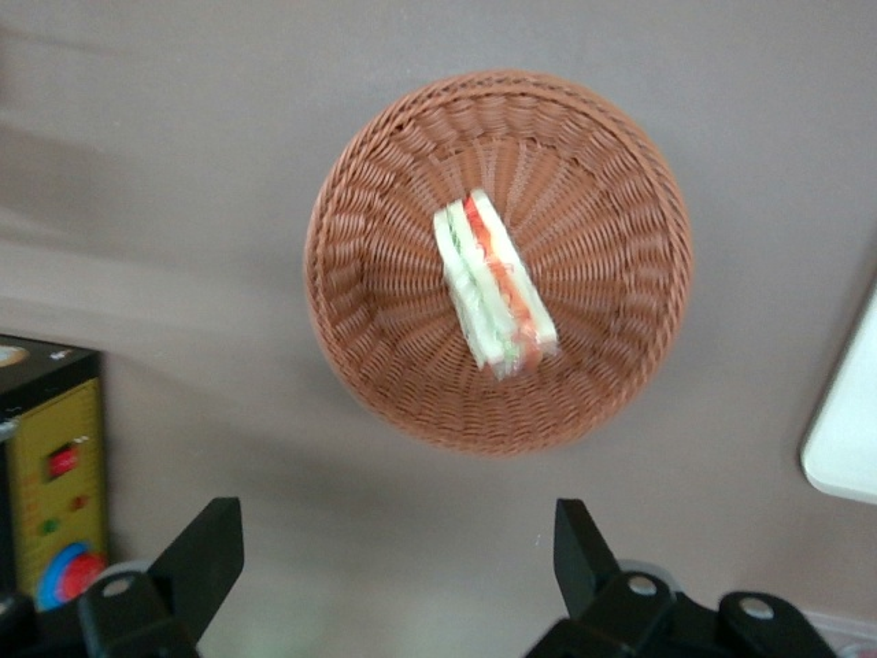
Point to the reddish-brown wicker basket, then give the depth in cm.
(370,178), 41.5cm
